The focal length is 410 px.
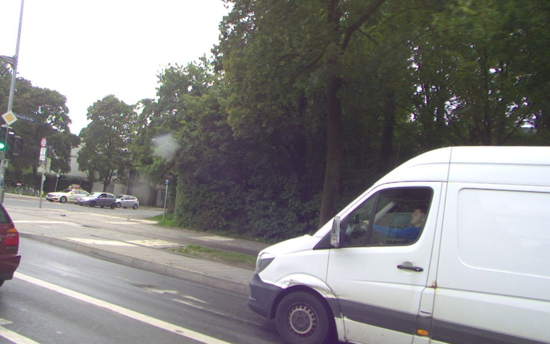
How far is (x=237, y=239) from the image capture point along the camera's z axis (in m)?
17.8

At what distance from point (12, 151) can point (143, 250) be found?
7498 millimetres

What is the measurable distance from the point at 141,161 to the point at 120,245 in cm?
1710

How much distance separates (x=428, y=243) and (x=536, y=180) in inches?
45.1

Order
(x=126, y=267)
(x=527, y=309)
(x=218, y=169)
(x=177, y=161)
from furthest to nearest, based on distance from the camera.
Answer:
(x=218, y=169) → (x=177, y=161) → (x=126, y=267) → (x=527, y=309)

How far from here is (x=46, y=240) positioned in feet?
34.6

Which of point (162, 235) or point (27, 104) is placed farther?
point (27, 104)

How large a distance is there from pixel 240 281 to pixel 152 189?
53267 millimetres

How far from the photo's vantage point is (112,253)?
9.47 meters

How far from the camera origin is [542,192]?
432 cm

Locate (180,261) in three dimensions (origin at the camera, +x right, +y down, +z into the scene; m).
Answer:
(-2.35, 2.12, 9.91)

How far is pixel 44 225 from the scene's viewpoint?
1407 centimetres

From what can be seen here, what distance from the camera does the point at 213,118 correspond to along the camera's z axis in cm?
1773

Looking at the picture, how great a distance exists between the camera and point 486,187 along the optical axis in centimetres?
450

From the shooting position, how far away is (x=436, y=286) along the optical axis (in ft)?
14.6

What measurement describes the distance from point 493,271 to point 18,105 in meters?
49.3

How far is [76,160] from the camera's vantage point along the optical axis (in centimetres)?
5525

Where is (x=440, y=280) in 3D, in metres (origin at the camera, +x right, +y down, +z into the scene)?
(1.70, 1.09, 4.44)

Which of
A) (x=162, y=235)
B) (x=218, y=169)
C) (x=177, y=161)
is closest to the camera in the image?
(x=162, y=235)

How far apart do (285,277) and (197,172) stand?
551 inches

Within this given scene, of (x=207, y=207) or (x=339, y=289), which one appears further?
(x=207, y=207)

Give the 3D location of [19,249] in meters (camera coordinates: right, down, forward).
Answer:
(-3.16, 0.91, 4.72)

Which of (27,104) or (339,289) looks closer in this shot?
(339,289)
